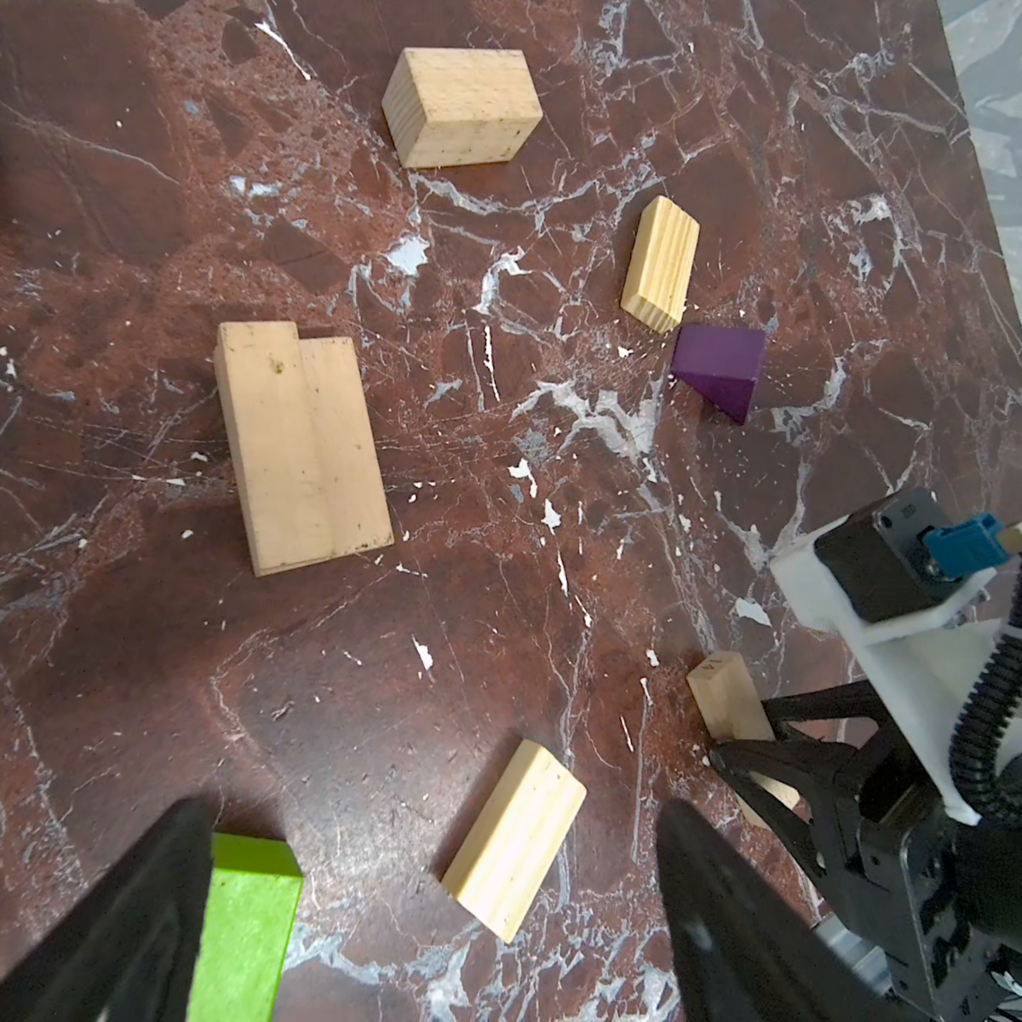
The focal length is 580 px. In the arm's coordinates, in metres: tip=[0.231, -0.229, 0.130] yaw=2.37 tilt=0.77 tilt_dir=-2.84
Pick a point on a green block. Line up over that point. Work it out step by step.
Green block: at (252, 903)
Spot straight below the gripper: (288, 727)
Gap right in the picture ~ -0.013 m
Gap up in the picture ~ -0.041 m
Picture right, in the arm's axes = (cos(yaw), sin(yaw)) = (cos(2.37), sin(2.37)) = (-0.717, 0.697)
Picture up, in the arm's axes = (-sin(yaw), cos(yaw)) = (-0.697, -0.717)
Move = gap right * picture right + gap up * picture up = -0.013 * (-0.717, 0.697) + (-0.041) * (-0.697, -0.717) = (0.038, 0.020) m
New position = tip + move = (0.231, -0.229) + (0.038, 0.020) = (0.269, -0.209) m
Distance to move = sqrt(0.038**2 + 0.020**2) = 0.043 m
Lined up before moving (within 0.02 m)? 0.043 >= 0.02, so no
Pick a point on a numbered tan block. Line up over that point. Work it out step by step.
Numbered tan block: at (462, 100)
Spot straight below the gripper: (288, 727)
Gap right in the picture ~ 0.054 m
Gap up in the picture ~ 0.230 m
Picture right, in the arm's axes = (cos(yaw), sin(yaw)) = (cos(2.37), sin(2.37)) = (-0.717, 0.697)
Picture up, in the arm's axes = (-sin(yaw), cos(yaw)) = (-0.697, -0.717)
Move = gap right * picture right + gap up * picture up = 0.054 * (-0.717, 0.697) + 0.230 * (-0.697, -0.717) = (-0.199, -0.127) m
New position = tip + move = (0.231, -0.229) + (-0.199, -0.127) = (0.032, -0.356) m
Distance to move = sqrt((-0.199)**2 + (-0.127)**2) = 0.236 m
Lined up before moving (within 0.02 m)? 0.236 >= 0.02, so no
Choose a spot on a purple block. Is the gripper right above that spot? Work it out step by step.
Purple block: at (718, 353)
Spot straight below the gripper: (288, 727)
Gap right in the picture ~ 0.209 m
Gap up in the picture ~ 0.162 m
Picture right, in the arm's axes = (cos(yaw), sin(yaw)) = (cos(2.37), sin(2.37)) = (-0.717, 0.697)
Picture up, in the arm's axes = (-sin(yaw), cos(yaw)) = (-0.697, -0.717)
Move = gap right * picture right + gap up * picture up = 0.209 * (-0.717, 0.697) + 0.162 * (-0.697, -0.717) = (-0.263, 0.030) m
New position = tip + move = (0.231, -0.229) + (-0.263, 0.030) = (-0.032, -0.199) m
Distance to move = sqrt((-0.263)**2 + 0.030**2) = 0.265 m
Lined up (within 0.02 m)? 0.265 >= 0.02, so no
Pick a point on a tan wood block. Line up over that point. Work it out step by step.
Tan wood block: at (667, 236)
Spot straight below the gripper: (288, 727)
Gap right in the picture ~ 0.181 m
Gap up in the picture ~ 0.217 m
Picture right, in the arm's axes = (cos(yaw), sin(yaw)) = (cos(2.37), sin(2.37)) = (-0.717, 0.697)
Picture up, in the arm's axes = (-sin(yaw), cos(yaw)) = (-0.697, -0.717)
Move = gap right * picture right + gap up * picture up = 0.181 * (-0.717, 0.697) + 0.217 * (-0.697, -0.717) = (-0.281, -0.029) m
New position = tip + move = (0.231, -0.229) + (-0.281, -0.029) = (-0.050, -0.258) m
Distance to move = sqrt((-0.281)**2 + (-0.029)**2) = 0.282 m
Lined up before moving (within 0.02 m)? 0.282 >= 0.02, so no
